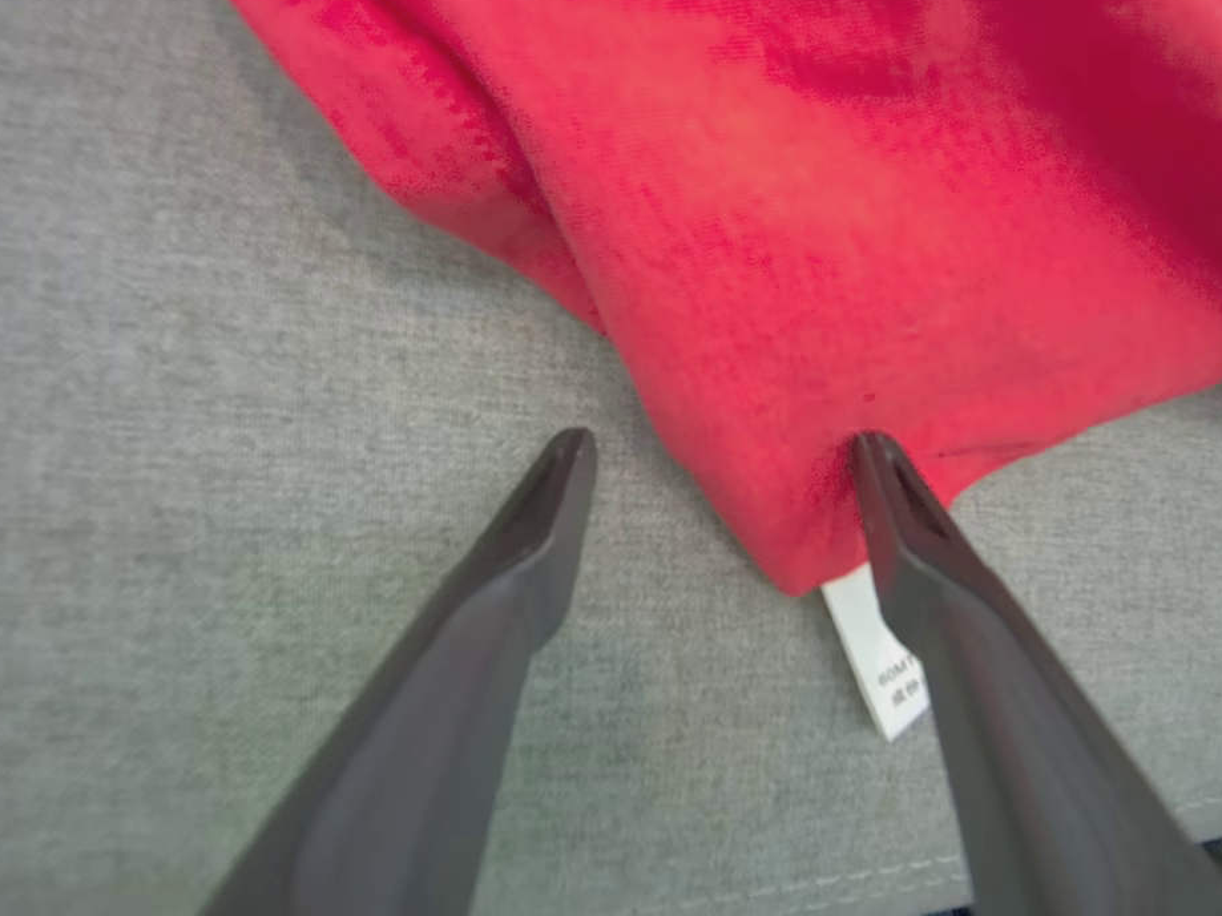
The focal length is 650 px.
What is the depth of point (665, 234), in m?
0.088
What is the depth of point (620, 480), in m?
0.104
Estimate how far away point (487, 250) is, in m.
0.100
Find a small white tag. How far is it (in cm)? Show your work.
Pixel: (884, 665)
Edges: (844, 577), (910, 722)
Apparent size = sqrt((910 - 844)^2 + (722 - 577)^2) = 159 px
Actual size: about 2.9 cm
Depth = focal length * actual size / apparent size = 650 * 2.9 / 159 = 11.9 cm
